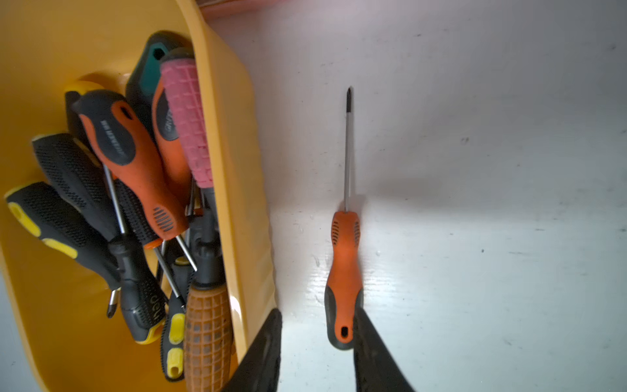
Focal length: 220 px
If I wanted my jaws lined up with the orange screwdriver at x=343, y=272, how far would I slide sideways? right 0.7 inches
How far should I advance the hand so its fingertips are level with the orange screwdriver at x=343, y=272? 1.6 inches
